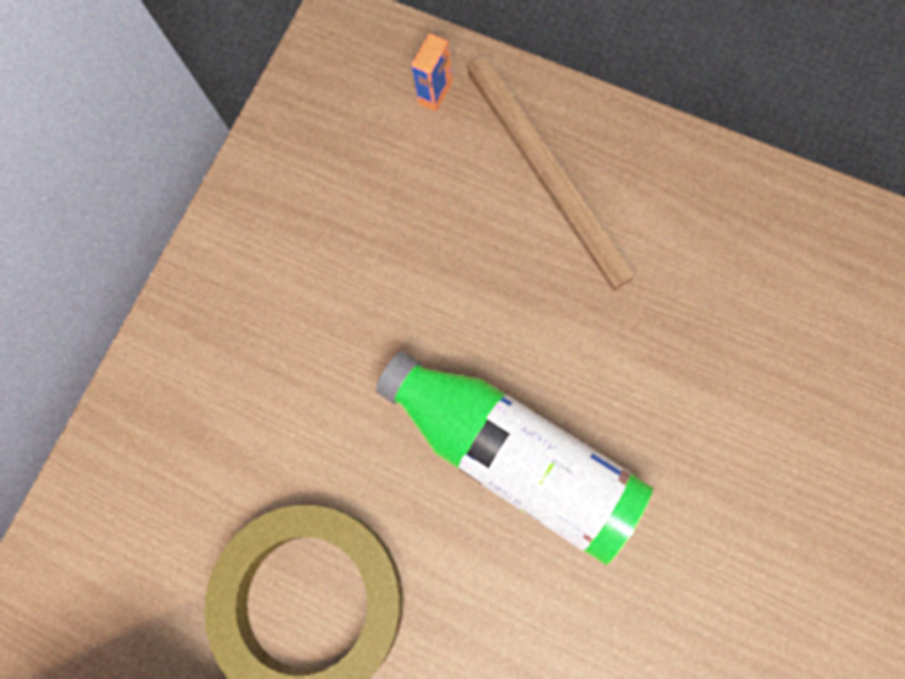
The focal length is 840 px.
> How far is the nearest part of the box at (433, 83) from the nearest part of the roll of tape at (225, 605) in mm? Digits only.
270
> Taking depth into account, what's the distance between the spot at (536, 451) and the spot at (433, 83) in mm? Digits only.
244
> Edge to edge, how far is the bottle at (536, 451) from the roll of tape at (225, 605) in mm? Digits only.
59
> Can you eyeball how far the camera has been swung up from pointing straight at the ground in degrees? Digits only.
13
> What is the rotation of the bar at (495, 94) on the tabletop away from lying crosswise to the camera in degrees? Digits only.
59
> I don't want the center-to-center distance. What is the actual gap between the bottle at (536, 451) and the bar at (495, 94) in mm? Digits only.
96
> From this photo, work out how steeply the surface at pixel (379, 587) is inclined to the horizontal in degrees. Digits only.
0
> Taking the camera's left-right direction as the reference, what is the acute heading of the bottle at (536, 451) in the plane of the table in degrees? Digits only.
33
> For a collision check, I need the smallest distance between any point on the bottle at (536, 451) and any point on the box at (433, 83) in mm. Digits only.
172
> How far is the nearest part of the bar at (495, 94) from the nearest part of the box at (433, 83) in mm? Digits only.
11
